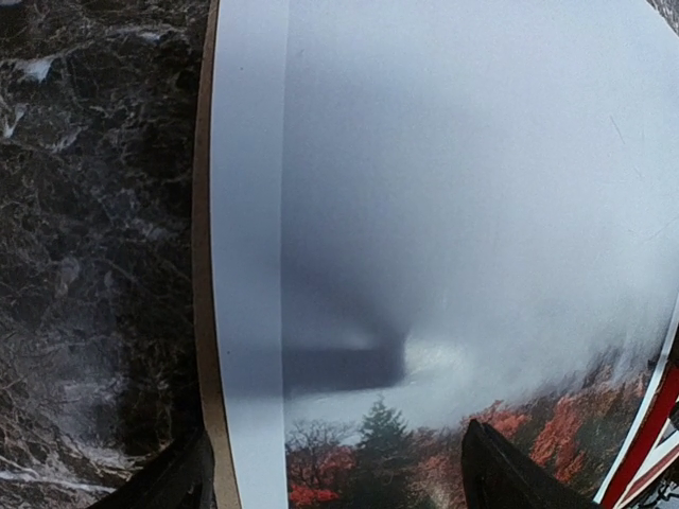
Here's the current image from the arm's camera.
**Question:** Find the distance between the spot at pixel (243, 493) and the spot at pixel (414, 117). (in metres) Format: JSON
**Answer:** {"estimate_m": 0.129}

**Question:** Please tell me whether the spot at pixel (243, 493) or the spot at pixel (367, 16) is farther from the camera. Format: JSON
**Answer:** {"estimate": "spot at pixel (243, 493)"}

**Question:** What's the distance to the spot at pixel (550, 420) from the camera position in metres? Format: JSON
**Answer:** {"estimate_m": 0.146}

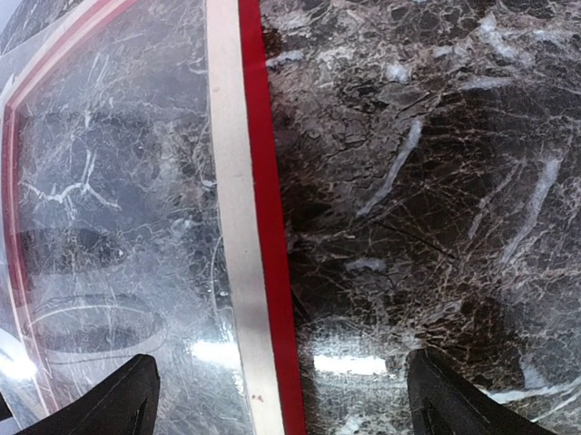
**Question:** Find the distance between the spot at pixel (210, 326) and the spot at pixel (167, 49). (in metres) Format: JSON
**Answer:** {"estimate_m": 0.149}

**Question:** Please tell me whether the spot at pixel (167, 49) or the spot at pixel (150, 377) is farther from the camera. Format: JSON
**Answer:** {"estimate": "spot at pixel (167, 49)"}

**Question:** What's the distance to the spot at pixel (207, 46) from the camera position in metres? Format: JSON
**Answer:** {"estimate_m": 0.134}

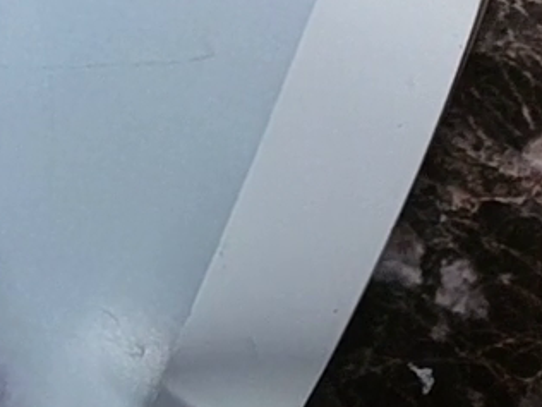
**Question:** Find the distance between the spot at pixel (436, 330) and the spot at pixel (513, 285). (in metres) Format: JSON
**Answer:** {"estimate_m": 0.015}

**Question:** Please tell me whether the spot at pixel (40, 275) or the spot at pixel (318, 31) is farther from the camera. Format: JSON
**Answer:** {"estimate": "spot at pixel (40, 275)"}

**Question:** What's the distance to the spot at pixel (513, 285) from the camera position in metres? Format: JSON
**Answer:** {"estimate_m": 0.090}

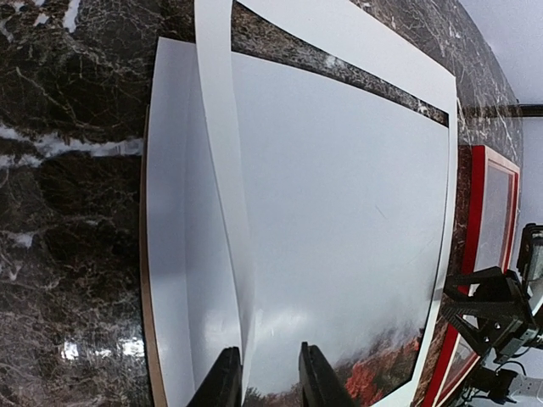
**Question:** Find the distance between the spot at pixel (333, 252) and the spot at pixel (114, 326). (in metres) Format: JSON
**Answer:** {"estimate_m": 0.131}

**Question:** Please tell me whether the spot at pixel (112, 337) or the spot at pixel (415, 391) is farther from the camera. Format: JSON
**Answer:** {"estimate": "spot at pixel (415, 391)"}

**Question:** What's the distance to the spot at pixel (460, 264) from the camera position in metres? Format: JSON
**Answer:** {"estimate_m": 0.321}

